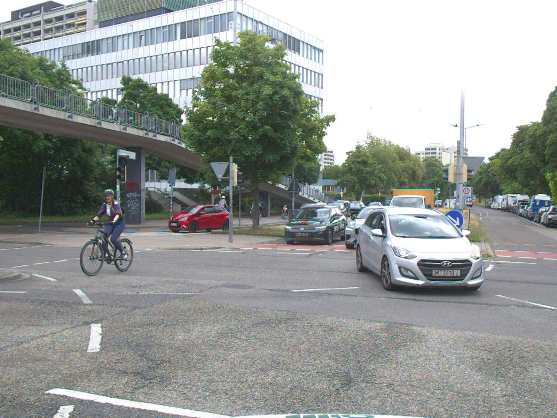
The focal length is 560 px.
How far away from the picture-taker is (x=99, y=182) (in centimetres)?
4708

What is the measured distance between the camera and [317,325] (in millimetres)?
7137

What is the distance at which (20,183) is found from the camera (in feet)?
131

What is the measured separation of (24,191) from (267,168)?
2228 centimetres

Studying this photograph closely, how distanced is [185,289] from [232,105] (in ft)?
61.9

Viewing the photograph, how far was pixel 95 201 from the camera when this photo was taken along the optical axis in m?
44.5

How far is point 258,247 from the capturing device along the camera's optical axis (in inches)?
794

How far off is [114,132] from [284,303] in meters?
24.8

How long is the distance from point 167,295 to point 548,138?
34.5 m

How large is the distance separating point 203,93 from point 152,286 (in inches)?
675

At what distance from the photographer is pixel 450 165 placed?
19.6 meters

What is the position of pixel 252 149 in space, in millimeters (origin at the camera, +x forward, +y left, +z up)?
(24957, 1159, 2499)

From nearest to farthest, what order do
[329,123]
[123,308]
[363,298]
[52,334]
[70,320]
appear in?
[52,334], [70,320], [123,308], [363,298], [329,123]

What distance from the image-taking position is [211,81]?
85.6ft

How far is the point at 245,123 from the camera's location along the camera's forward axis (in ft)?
81.1

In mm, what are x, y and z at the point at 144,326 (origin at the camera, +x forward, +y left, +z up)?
(7053, 1665, -1383)

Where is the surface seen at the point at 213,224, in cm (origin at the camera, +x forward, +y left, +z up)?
(3045, 348, -80)

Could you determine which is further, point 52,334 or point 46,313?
point 46,313

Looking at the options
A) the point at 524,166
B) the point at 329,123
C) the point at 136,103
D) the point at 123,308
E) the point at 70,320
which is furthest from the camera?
the point at 524,166

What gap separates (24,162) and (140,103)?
11.5 meters

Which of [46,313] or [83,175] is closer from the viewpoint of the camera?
[46,313]

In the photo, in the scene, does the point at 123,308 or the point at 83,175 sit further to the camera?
the point at 83,175

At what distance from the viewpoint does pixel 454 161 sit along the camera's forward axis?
781 inches
